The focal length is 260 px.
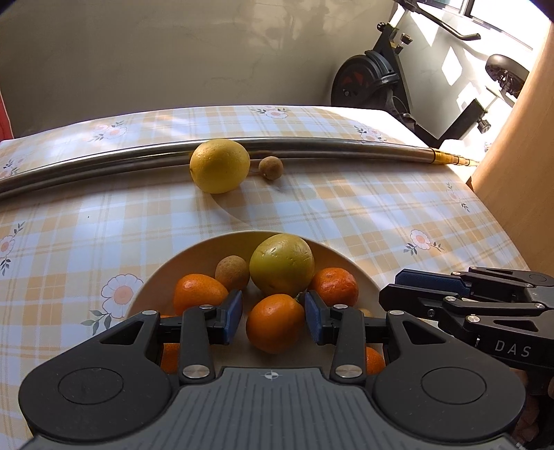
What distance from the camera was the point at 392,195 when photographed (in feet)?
1.050

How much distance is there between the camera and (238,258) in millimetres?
191

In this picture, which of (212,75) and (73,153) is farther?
(212,75)

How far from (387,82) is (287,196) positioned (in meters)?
1.000

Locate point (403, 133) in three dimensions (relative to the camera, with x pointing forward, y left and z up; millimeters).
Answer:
(485, -287, 220)

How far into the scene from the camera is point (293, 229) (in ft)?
0.829

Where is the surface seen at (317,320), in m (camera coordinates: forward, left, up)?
(0.109, -0.020, -0.038)

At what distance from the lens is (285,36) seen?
1.081 meters

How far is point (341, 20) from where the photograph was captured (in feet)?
3.444

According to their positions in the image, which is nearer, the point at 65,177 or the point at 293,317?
the point at 293,317

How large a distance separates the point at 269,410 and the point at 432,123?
1.359 metres

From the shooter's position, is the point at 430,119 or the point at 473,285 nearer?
the point at 473,285

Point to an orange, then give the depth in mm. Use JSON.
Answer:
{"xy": [275, 324], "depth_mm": 130}

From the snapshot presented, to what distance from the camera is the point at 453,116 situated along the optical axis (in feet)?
2.935

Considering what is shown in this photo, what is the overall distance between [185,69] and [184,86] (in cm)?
10.1

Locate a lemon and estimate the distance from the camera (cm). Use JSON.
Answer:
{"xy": [220, 170], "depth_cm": 23.3}

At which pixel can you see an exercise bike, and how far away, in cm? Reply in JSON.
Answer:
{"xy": [381, 80], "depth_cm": 92.5}

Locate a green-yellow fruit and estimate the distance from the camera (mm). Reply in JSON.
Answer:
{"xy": [282, 265], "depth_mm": 172}

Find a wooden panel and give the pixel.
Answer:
(519, 156)

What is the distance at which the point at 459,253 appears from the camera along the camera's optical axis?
10.77 inches

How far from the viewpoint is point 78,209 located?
22.0 centimetres

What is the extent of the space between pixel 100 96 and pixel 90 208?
1269mm

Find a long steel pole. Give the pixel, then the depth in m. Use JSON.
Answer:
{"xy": [104, 163], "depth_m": 0.242}
